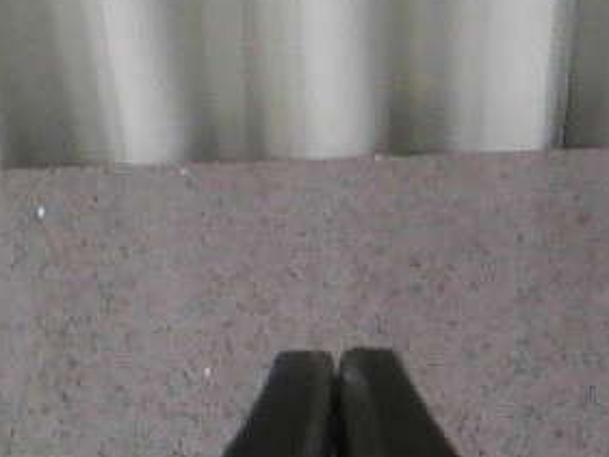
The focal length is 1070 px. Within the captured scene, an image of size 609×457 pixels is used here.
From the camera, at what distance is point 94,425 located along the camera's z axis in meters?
0.541

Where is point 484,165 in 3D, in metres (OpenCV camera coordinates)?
(0.119, -0.041, 0.705)

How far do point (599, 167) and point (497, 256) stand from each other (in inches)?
4.70

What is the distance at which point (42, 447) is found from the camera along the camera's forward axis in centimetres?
53.3

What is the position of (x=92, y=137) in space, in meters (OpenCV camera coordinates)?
(-0.146, -0.063, 0.748)

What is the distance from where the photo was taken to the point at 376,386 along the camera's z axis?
108mm

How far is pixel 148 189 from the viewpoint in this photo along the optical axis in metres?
0.704

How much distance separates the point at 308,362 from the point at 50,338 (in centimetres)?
50.0

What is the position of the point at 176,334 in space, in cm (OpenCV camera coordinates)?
(-6.9, 5.7, 59.1)

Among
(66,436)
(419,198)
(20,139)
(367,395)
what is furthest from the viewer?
(20,139)

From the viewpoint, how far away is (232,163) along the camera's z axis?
72.3cm

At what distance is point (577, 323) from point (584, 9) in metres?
0.231

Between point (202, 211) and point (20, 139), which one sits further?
point (20, 139)

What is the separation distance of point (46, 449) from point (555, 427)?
0.245 metres

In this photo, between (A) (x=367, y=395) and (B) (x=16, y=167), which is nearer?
(A) (x=367, y=395)

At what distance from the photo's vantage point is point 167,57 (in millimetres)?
684

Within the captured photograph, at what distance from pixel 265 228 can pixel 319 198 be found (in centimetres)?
4.5

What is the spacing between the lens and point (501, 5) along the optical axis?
67.0 cm

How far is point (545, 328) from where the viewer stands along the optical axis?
1.904ft

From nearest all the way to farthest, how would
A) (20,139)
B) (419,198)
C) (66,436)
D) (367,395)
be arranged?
(367,395)
(66,436)
(419,198)
(20,139)

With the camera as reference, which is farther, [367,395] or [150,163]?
[150,163]

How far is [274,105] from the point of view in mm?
730

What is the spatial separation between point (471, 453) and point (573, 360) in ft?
0.274
